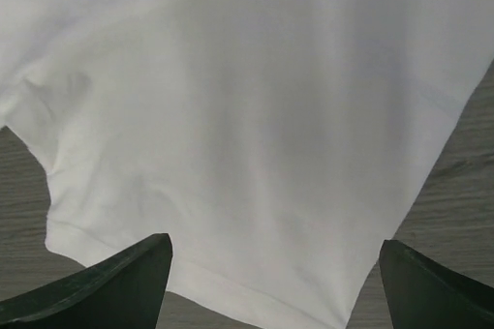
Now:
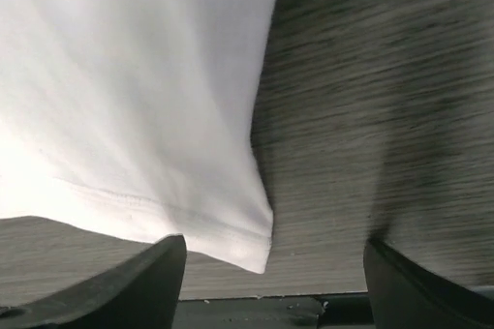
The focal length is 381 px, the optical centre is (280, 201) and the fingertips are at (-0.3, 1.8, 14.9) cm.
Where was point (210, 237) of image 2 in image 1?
[301, 326]
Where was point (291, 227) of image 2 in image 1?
out of view
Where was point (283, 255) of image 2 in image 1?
out of view
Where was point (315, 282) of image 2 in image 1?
out of view
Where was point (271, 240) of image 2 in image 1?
out of view
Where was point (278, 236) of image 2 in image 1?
out of view
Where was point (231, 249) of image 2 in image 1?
out of view
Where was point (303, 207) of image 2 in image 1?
[370, 317]
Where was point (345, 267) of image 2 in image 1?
out of view
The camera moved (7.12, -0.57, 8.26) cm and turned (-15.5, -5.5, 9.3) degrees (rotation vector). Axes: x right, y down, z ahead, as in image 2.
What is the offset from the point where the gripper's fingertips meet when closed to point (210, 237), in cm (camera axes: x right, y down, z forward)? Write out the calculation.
Match in image 1: (301, 326)
Lens distortion: small
With the camera's turn undone = (301, 326) rotated by (15.5, 5.5, -9.3) degrees = (347, 212)
Disparity in x = 347 − 210 = 137 px
Pixels from centre = 347 − 280 = 67 px
Depth = (focal length × move right − pixels from centre × move ahead) ÷ disparity = (381 × 7.12 − 67 × 8.26) ÷ 137 = (2712.72 − 553.42) ÷ 137 = 2159.3 ÷ 137 = 15.8 cm
Right of the camera = (x − centre x) × depth ÷ focal length = (210 − 280) × 15.8 ÷ 381 = -2.9 cm
Down from the camera = (y − centre y) × depth ÷ focal length = (237 − 201) × 15.8 ÷ 381 = 1.5 cm
From the fingertips = (right, down, depth) − fingertips = (-2.9, 1.5, 15.8) − (-0.3, 1.8, 14.9) = (-2.6, -0.3, 0.9) cm
If I closed now, would that point be between the fingertips? maybe
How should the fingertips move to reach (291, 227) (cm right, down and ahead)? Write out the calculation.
Match in image 1: out of view, so can't triangulate
Estimated depth ≈ 15.0 cm
Right of the camera = (x − centre x) × depth ÷ focal length = (291 − 280) × 15.0 ÷ 381 = 0.4 cm
Down from the camera = (y − centre y) × depth ÷ focal length = (227 − 201) × 15.0 ÷ 381 = 1.0 cm
From the fingertips = (right, down, depth) − fingertips = (0.4, 1.0, 15.0) − (-0.3, 1.8, 14.9) = (0.7, -0.8, 0.1) cm
If I closed now, would that point be between the fingertips? maybe
